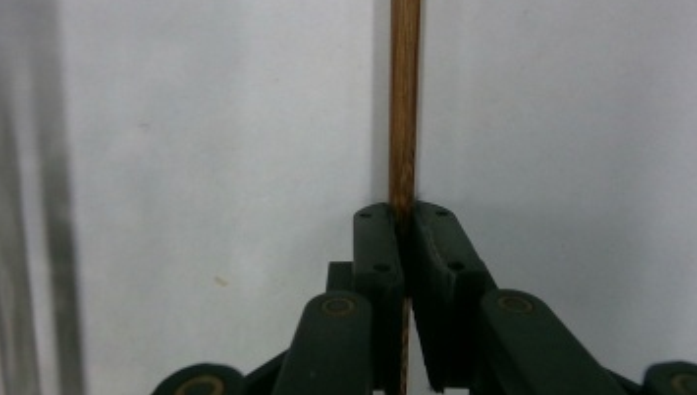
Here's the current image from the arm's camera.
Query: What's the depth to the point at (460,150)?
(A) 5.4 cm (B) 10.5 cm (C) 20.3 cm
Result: B
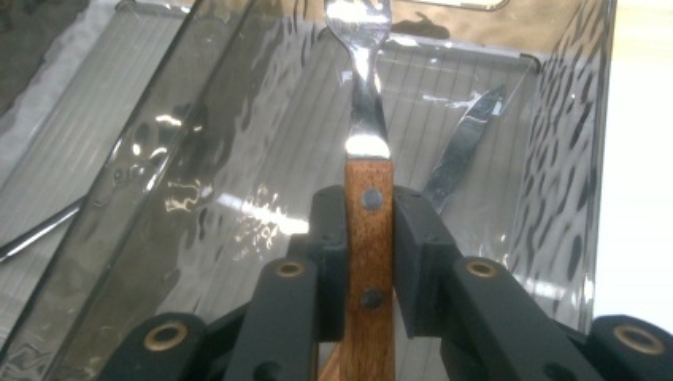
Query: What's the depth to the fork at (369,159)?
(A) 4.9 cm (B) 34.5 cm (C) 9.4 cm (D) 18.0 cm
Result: C
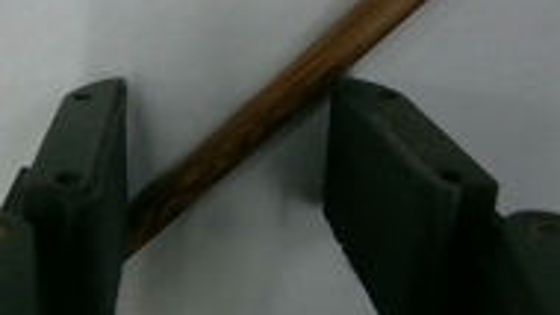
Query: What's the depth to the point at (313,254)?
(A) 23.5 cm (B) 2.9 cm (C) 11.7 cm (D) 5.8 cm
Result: C
